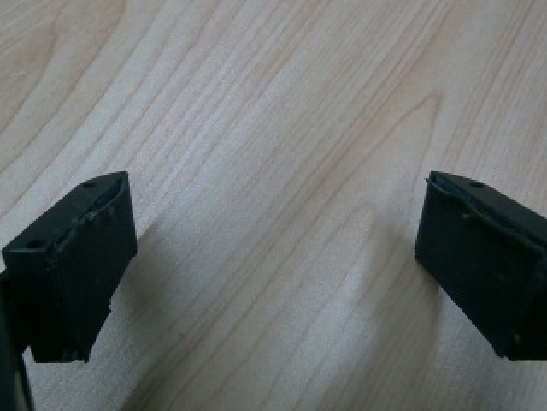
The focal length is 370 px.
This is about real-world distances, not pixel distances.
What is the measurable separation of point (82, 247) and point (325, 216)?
6.4 cm

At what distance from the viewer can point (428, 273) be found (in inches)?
3.99

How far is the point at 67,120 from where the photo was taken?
4.51 inches

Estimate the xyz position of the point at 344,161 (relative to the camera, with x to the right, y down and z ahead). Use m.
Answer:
(0.021, -0.013, 0.114)

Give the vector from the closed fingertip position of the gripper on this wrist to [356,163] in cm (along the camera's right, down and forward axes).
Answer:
(2.2, -1.5, 0.2)

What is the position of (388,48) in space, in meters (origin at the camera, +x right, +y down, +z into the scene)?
(0.041, -0.056, 0.135)

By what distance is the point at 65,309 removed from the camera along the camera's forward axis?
61 millimetres

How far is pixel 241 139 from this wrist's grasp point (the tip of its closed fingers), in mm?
26

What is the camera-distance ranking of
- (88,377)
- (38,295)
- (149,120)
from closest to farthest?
(38,295), (88,377), (149,120)

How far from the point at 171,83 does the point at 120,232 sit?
62mm

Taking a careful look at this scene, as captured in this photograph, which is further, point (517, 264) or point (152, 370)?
point (152, 370)

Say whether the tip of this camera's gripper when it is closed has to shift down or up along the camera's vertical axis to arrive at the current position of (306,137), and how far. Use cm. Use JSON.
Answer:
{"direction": "up", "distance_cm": 2.3}

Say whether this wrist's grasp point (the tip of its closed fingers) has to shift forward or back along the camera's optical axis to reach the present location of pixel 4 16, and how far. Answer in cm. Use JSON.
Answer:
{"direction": "forward", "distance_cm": 2.0}

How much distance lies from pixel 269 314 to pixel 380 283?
3.0 cm

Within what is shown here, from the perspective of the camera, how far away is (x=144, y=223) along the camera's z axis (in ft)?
0.34

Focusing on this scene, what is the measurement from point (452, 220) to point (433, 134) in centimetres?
4.8

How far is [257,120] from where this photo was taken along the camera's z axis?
0.12 metres

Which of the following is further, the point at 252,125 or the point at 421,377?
the point at 252,125

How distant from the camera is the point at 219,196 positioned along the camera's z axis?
0.351ft

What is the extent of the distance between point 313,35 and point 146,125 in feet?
0.23

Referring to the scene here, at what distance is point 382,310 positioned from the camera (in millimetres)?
96

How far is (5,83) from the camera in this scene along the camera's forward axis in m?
0.12

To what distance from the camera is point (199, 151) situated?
0.370 feet

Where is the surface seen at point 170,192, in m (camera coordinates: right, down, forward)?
(-0.030, -0.004, 0.107)

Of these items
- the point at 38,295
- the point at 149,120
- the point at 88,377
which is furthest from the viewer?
the point at 149,120

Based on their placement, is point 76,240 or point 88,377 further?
point 88,377
